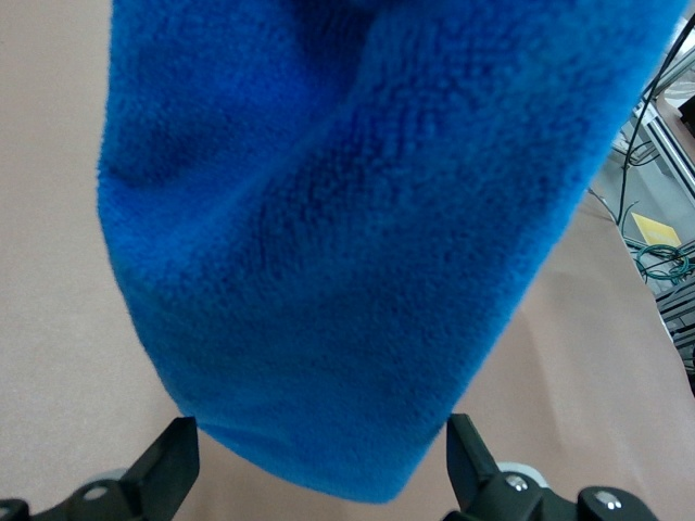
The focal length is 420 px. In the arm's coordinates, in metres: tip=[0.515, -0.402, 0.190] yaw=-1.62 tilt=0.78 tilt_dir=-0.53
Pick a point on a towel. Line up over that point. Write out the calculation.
Towel: pixel (343, 181)
Where the gripper would land: (324, 424)
Offset right in the picture ≈ -0.033 m, ignoring height (the point only appears right of the landing spot because of the viewpoint)
Offset up in the picture ≈ 0.029 m
Picture right, in the arm's axes = (cos(yaw), sin(yaw)) = (cos(-1.62), sin(-1.62)) = (-0.049, -0.999)
Picture up, in the arm's axes = (-sin(yaw), cos(yaw)) = (0.999, -0.049)
Move = offset right × picture right + offset up × picture up = -0.033 × (-0.049, -0.999) + 0.029 × (0.999, -0.049) = (0.031, 0.032) m
Goal = tip + move = (0.515, -0.402) + (0.031, 0.032) = (0.546, -0.370) m
Length of the move = √(0.031² + 0.032²) = 0.045 m
Lined up to begin with (within 0.02 m)? 0.045 ≥ 0.02, so no
